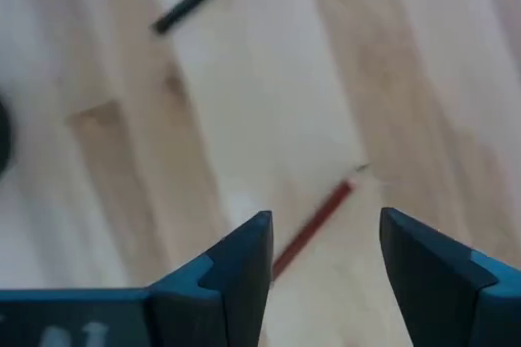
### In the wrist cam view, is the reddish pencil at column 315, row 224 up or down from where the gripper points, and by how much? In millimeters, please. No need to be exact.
45 down

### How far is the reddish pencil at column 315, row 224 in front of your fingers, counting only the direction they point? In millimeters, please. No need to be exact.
77

